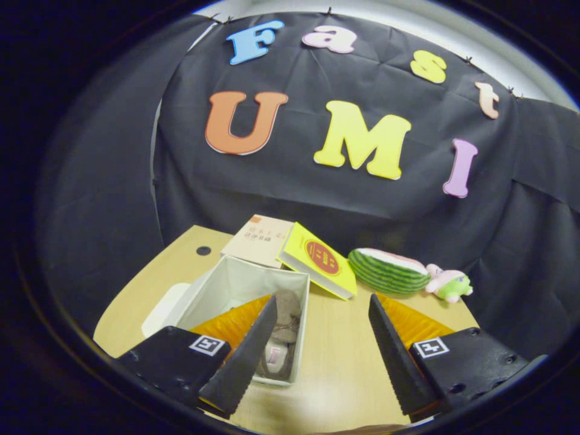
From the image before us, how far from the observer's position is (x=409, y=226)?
2.570 feet

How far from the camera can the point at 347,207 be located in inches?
31.01

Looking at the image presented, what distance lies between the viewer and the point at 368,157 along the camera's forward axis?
0.72m

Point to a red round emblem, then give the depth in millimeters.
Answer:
[322, 266], 533 millimeters

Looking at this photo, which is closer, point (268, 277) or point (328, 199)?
point (268, 277)

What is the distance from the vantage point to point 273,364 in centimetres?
28.5

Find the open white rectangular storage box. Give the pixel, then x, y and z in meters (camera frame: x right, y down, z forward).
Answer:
[237,283], at (-0.128, 0.174, 0.432)

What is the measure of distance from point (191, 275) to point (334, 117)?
818 millimetres

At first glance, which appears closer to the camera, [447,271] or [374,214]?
[447,271]

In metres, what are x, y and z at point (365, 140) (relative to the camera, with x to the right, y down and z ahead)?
(0.289, -0.360, 0.697)

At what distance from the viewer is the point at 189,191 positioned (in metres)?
0.83

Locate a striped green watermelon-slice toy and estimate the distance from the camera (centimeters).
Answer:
(388, 270), 51.7 centimeters

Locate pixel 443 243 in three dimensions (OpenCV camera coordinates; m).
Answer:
(0.781, 0.151, 0.787)

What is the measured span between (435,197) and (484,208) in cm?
38.1

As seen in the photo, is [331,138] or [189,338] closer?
[189,338]

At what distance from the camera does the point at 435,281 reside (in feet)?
1.78

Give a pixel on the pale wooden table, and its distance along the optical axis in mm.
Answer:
(344, 362), 314 mm

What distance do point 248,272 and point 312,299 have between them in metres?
0.23

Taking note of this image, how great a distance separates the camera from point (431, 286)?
1.735 ft

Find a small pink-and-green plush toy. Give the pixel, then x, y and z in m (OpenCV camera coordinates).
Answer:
[448, 283], at (0.550, 0.270, 0.497)

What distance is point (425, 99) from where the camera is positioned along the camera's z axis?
22.97 inches

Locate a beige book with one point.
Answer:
[255, 238]

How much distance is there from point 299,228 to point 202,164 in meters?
0.54
